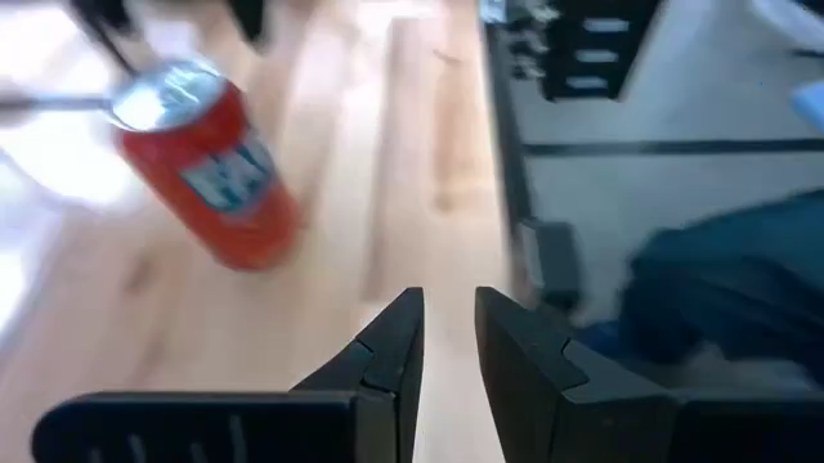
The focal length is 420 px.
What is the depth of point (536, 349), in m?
0.071
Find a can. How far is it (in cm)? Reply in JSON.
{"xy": [193, 148], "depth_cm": 19.4}
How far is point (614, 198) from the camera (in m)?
1.392
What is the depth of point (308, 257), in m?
0.285
